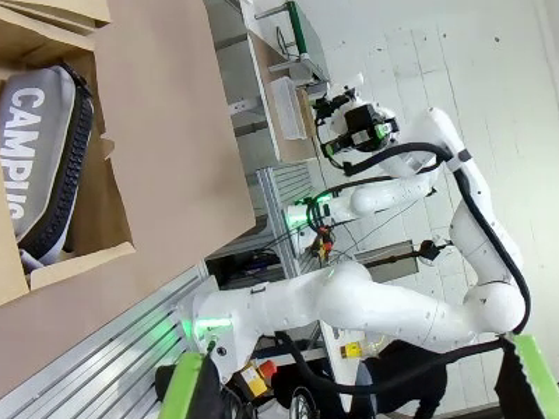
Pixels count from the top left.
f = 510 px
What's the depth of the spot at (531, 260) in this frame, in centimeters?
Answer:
Roughly 322.7 centimeters.
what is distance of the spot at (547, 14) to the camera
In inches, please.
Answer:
The depth is 110.9 inches.
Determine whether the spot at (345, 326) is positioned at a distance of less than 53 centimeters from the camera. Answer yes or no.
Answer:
No.
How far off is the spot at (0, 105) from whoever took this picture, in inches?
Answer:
17.6 inches or so.
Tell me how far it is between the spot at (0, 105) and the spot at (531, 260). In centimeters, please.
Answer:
Roughly 347.6 centimeters.
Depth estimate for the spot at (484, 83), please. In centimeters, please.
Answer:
Roughly 310.5 centimeters.
